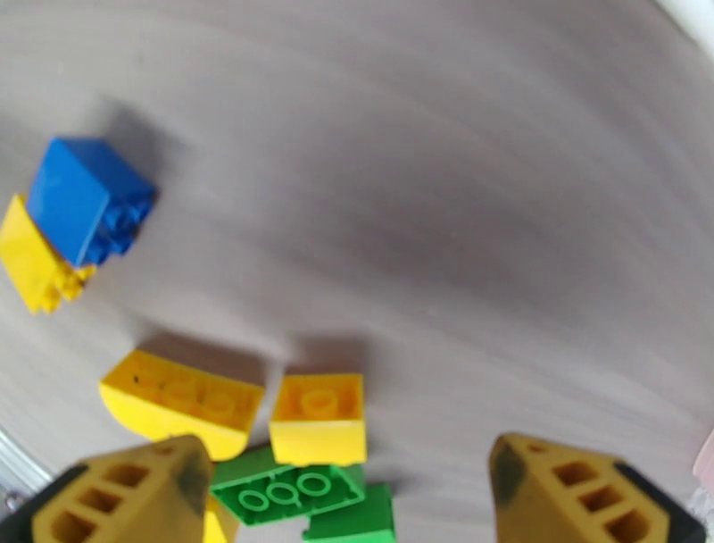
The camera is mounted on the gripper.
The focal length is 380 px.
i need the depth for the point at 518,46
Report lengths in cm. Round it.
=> 11 cm.
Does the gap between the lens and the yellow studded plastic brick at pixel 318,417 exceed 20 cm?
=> No.
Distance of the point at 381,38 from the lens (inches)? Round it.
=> 4 in.
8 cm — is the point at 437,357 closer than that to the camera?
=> No.
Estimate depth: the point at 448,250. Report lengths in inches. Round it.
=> 5 in.
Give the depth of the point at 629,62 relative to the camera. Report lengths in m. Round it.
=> 0.11 m.
